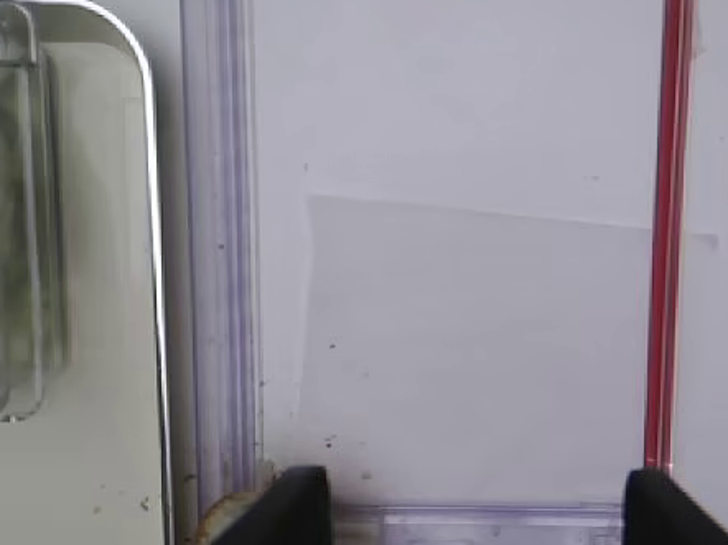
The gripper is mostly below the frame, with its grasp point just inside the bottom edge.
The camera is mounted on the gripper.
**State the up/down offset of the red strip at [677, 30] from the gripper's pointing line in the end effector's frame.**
6.0 cm up

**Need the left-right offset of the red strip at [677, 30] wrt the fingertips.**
7.4 cm right

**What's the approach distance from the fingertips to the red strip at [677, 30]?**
21.5 cm

